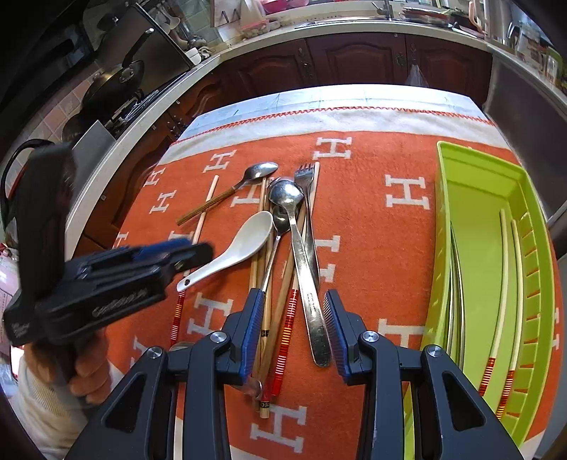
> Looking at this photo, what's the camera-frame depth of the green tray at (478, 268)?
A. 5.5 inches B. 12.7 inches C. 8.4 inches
A
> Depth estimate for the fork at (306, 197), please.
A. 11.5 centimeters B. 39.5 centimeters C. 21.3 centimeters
C
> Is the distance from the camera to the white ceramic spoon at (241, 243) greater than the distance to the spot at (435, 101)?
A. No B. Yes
A
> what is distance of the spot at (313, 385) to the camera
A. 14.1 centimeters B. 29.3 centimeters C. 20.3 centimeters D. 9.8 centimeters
A
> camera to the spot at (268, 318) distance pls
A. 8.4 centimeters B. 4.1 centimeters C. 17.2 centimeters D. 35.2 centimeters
C
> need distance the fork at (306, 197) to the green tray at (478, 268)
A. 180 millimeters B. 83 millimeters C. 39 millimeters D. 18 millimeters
A
